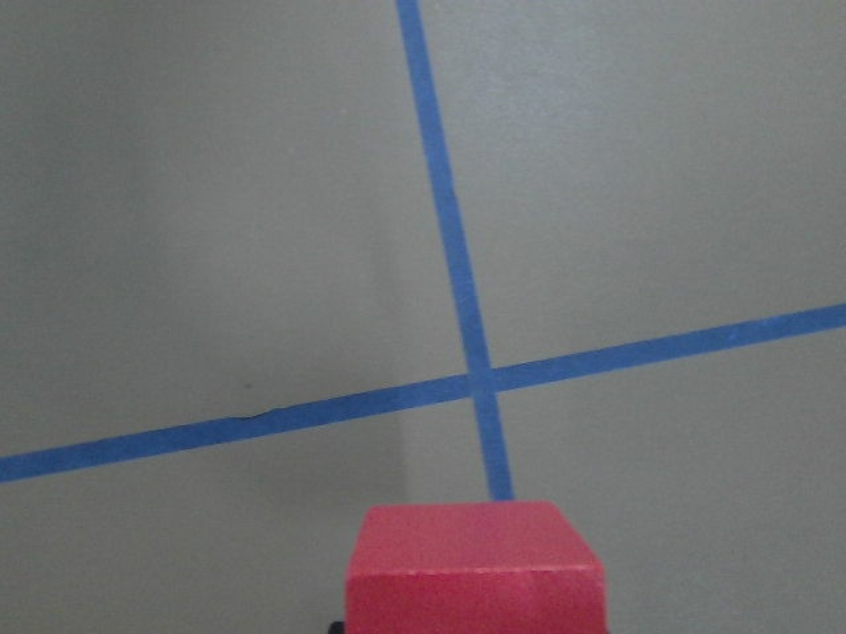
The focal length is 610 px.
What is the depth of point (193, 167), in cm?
26.4
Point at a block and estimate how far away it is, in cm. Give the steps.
Location: (489, 567)
Endpoints: (349, 567), (602, 567)
Size in the image = 602 − 349 = 253 px
Real size ≈ 5.0 cm
Depth = focal length × real size ÷ size in the image = 610 × 5.0 ÷ 253 = 12.1 cm
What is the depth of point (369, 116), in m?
0.268
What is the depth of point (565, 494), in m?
0.249
